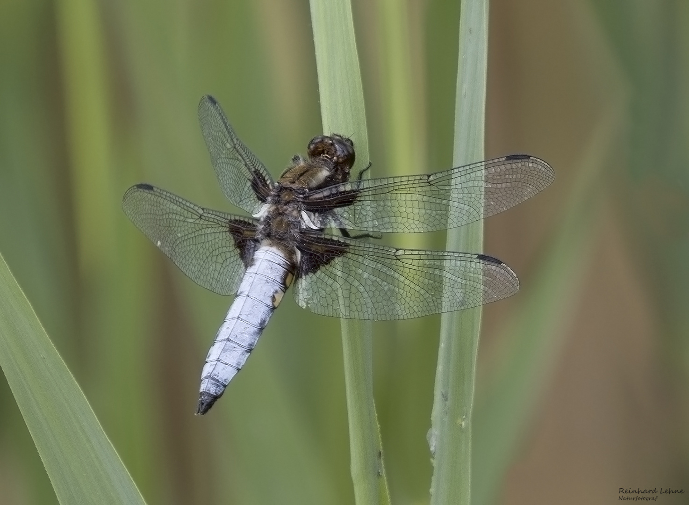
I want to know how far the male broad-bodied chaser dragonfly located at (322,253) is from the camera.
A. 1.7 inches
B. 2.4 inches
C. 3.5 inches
C
